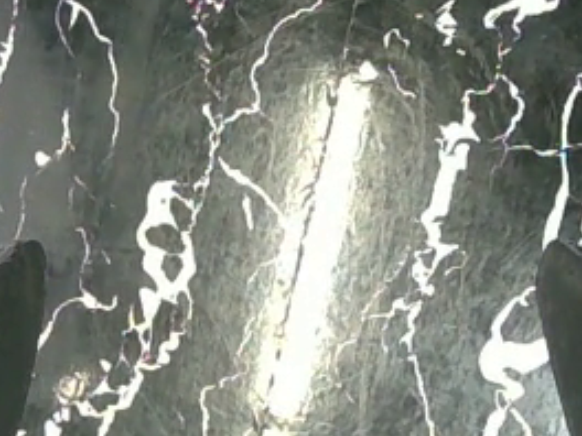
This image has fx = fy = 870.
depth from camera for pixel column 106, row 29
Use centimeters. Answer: 31.6 cm
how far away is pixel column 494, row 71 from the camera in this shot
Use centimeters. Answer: 26.2 cm
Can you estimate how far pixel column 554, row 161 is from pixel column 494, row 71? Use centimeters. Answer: 3.3 cm
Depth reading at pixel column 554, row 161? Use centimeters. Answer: 25.9 cm
